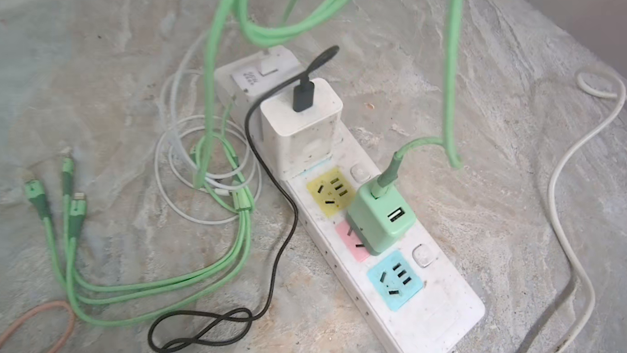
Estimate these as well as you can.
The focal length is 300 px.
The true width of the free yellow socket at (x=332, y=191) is 0.032 m.
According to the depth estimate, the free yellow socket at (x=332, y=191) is 0.255 m from the camera.
